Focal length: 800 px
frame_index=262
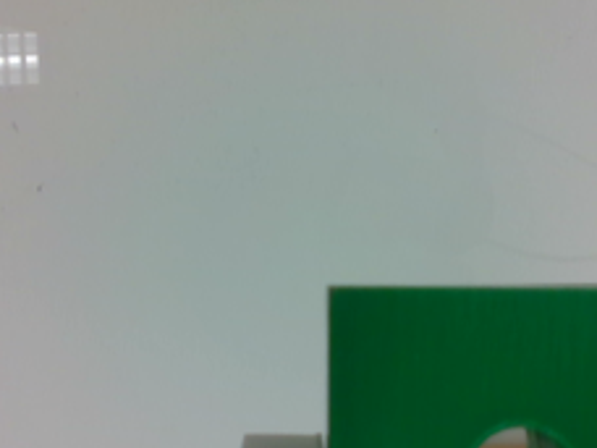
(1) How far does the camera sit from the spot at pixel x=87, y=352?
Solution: Around 38.0cm.
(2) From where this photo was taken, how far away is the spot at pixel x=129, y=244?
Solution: Around 38.0cm.
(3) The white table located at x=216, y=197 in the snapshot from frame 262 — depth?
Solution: Around 37.9cm.
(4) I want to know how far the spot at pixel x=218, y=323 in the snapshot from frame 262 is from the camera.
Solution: Around 37.9cm.
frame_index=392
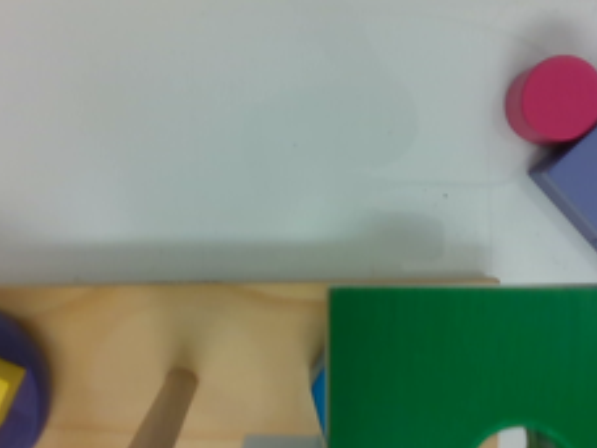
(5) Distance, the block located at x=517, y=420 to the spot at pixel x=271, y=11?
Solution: Around 27.0cm.
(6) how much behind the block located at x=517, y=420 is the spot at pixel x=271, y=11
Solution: Around 24.0cm.
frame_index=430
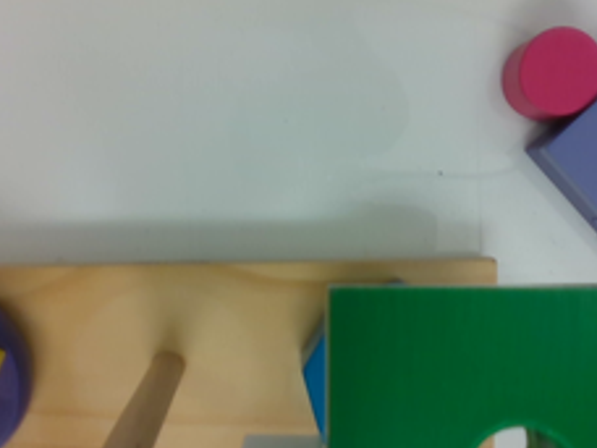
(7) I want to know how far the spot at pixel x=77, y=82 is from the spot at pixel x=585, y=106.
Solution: Around 20.7cm.
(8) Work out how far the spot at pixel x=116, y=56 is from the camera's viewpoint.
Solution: Around 33.7cm.
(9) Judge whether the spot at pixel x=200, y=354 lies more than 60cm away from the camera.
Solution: Nope.
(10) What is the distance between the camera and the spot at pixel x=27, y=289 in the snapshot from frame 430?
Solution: Around 32.5cm.
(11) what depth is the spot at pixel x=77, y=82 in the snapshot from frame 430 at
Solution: Around 33.7cm.
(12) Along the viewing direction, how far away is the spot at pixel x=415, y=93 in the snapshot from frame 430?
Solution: Around 34.1cm.
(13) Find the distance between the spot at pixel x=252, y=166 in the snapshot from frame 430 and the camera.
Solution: Around 34.1cm.
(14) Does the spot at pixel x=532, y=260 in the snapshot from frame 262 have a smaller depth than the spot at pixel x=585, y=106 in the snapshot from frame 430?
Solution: Nope.
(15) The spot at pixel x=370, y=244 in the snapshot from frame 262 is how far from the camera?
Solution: Around 37.7cm.
